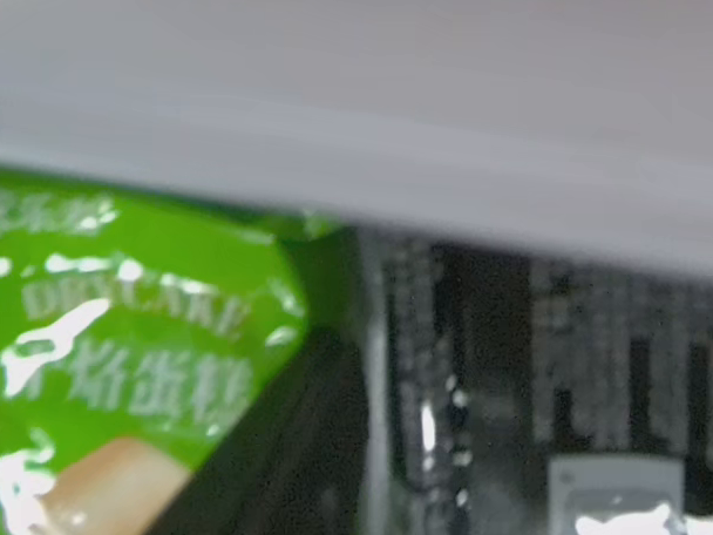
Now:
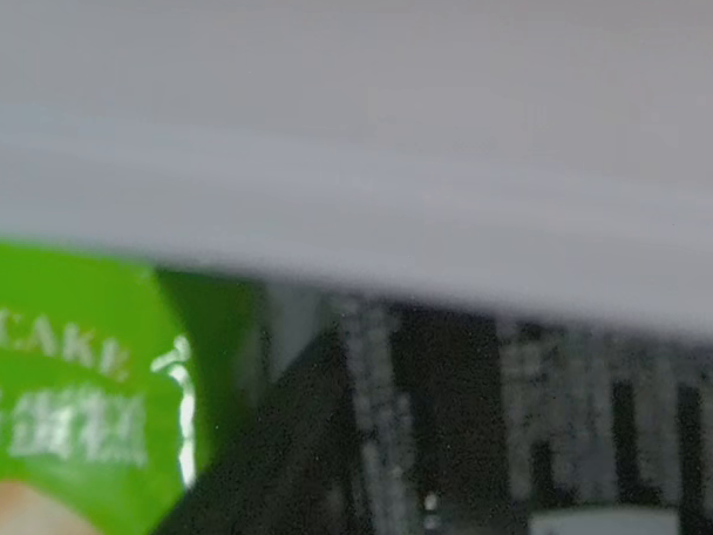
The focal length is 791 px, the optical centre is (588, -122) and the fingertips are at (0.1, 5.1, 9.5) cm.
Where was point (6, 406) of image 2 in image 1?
[130, 365]
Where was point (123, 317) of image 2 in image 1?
[241, 286]
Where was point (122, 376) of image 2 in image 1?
[234, 338]
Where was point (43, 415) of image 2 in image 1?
[162, 376]
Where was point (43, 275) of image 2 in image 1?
[172, 246]
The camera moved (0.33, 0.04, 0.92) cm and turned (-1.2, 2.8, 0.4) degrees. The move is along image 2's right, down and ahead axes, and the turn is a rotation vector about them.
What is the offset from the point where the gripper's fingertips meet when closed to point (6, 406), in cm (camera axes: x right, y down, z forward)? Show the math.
Match in image 1: (130, 365)
Lens distortion: small
Corrected for the turn = (130, 365) rotated by (1.2, -2.8, -0.4) degrees = (87, 360)
Parallax in x = 87 - 6 = 81 px
Pixels from centre = 87 - 588 = -501 px
Depth = (focal length * move right - pixels from centre * move ahead) / parallax = (791 * 0.33 - (-501) * 0.92) / 81 = (261.03 - (-460.92)) / 81 = 721.95 / 81 = 8.9 cm
Right of the camera ~ -6.6 cm
Down from the camera ~ 5.6 cm
Offset = (right, down, depth) - fingertips = (-6.6, 5.6, 8.9) - (0.1, 5.1, 9.5) = (-6.7, 0.5, -0.6) cm
Between the fingers? no
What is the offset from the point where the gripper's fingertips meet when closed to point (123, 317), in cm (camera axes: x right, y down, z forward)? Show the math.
Match in image 1: (241, 286)
Lens distortion: small
Corrected for the turn = (241, 286) rotated by (1.2, -2.8, -0.4) degrees = (201, 277)
Parallax in x = 201 - 123 = 78 px
Pixels from centre = 201 - 588 = -387 px
Depth = (focal length * move right - pixels from centre * move ahead) / parallax = (791 * 0.33 - (-387) * 0.92) / 78 = (261.03 - (-356.04)) / 78 = 617.07 / 78 = 7.9 cm
Right of the camera ~ -4.7 cm
Down from the camera ~ 4.1 cm
Offset = (right, down, depth) - fingertips = (-4.7, 4.1, 7.9) - (0.1, 5.1, 9.5) = (-4.8, -1.0, -1.6) cm
Between the fingers? maybe
